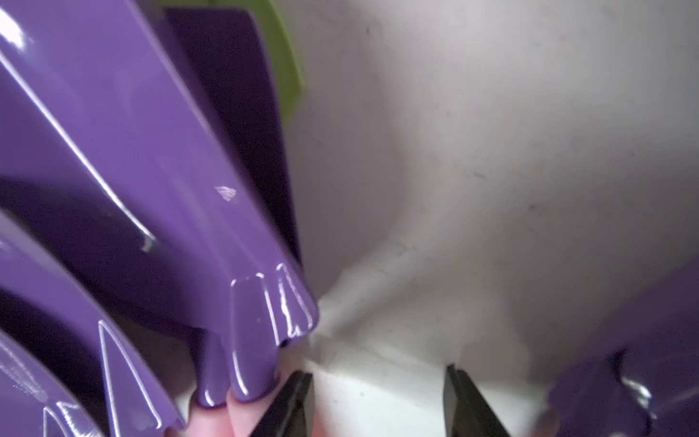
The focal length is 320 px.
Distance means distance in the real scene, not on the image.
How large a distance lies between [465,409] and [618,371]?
1.72 inches

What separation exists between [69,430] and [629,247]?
168 millimetres

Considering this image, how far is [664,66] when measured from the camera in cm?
6.4

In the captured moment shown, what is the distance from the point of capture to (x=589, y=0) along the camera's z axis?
63 millimetres

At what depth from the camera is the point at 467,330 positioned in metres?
0.095

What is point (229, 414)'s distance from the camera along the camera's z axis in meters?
0.094

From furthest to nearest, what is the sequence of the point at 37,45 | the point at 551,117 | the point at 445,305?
1. the point at 445,305
2. the point at 551,117
3. the point at 37,45

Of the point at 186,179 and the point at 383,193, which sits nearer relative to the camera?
the point at 186,179

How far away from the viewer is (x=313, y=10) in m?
0.073

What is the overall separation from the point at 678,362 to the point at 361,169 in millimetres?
91

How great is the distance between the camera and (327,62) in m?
0.076

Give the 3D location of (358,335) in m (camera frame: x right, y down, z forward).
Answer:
(0.003, 0.034, 0.102)

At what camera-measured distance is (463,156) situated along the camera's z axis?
79 mm

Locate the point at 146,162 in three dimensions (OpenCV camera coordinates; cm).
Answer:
(-3.7, -1.0, 6.2)

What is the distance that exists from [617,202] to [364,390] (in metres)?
0.090

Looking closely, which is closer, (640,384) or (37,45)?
(37,45)

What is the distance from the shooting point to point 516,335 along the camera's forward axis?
0.305 ft

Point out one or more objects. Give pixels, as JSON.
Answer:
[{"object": "pink handle", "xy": [244, 421]}]
